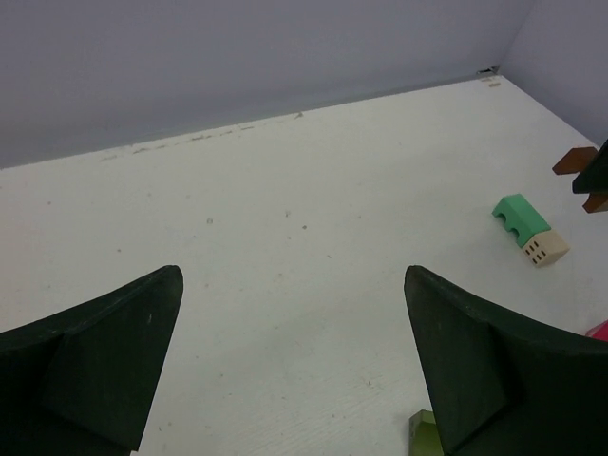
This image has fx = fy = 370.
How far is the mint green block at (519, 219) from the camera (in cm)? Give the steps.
Real size ≈ 5.8 cm
Opposite edges: (502, 198), (533, 235)
Size in the image = sqrt((533 - 502)^2 + (235 - 198)^2) = 48 px
Distance from the camera = focal length * real size / size in the image = 370 * 5.8 / 48 = 44.7 cm
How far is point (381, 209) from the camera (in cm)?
46.5
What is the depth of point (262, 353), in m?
0.335
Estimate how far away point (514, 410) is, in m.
0.074
